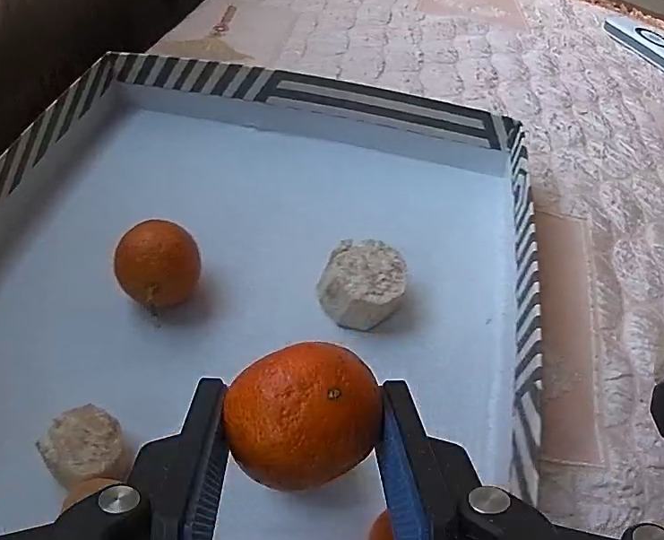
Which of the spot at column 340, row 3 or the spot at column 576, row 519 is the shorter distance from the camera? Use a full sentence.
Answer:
Of the spot at column 576, row 519 and the spot at column 340, row 3, the one nearer the lens is the spot at column 576, row 519.
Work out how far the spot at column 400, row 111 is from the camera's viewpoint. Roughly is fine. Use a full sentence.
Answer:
In this image, the depth of the spot at column 400, row 111 is roughly 264 mm.
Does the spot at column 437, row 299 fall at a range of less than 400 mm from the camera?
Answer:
Yes.
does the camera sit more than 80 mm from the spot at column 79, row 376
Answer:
Yes.
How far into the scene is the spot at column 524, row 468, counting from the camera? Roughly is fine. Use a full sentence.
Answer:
The spot at column 524, row 468 appears at a camera distance of 145 mm.
